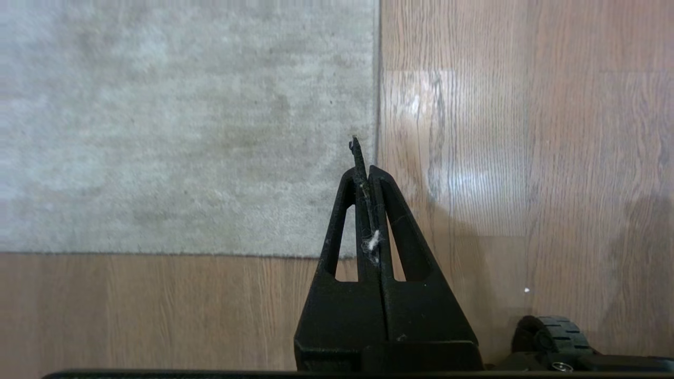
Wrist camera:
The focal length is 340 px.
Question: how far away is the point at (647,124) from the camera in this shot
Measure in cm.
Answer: 60.6

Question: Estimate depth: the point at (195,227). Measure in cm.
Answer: 61.9

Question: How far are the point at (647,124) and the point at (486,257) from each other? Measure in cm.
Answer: 37.4

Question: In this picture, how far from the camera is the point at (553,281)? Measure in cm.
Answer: 61.3

